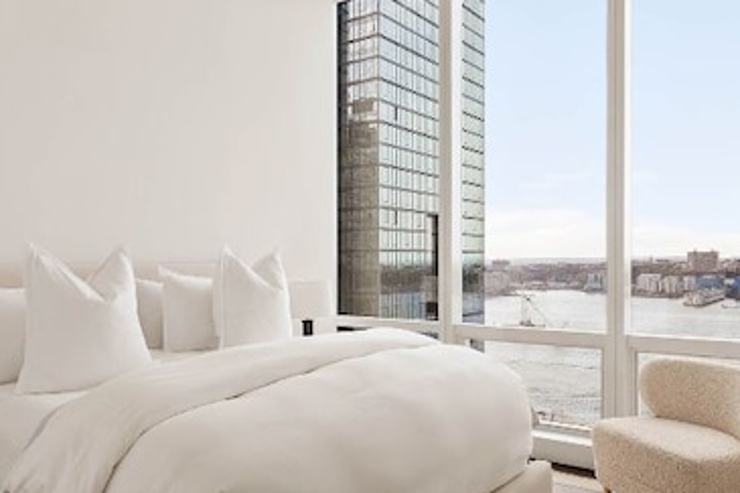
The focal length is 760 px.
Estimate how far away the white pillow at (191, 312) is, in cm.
347.5
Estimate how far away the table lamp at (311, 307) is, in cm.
428.1
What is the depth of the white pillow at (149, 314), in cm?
352.0
